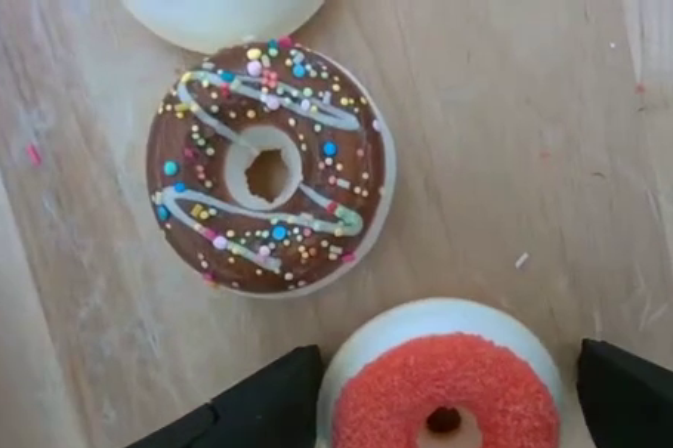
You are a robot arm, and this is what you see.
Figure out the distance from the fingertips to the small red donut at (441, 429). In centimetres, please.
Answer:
Around 2.0 cm to the small red donut at (441, 429).
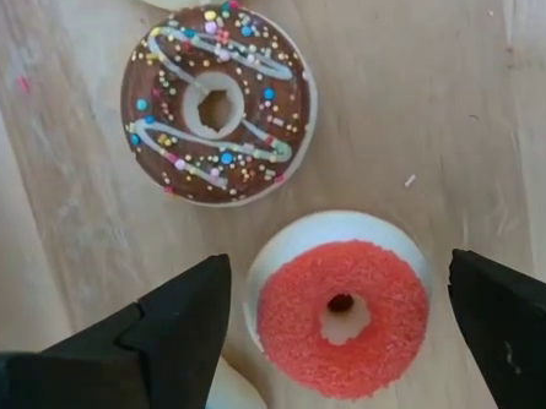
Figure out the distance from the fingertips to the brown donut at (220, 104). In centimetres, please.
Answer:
Around 5.2 cm to the brown donut at (220, 104).
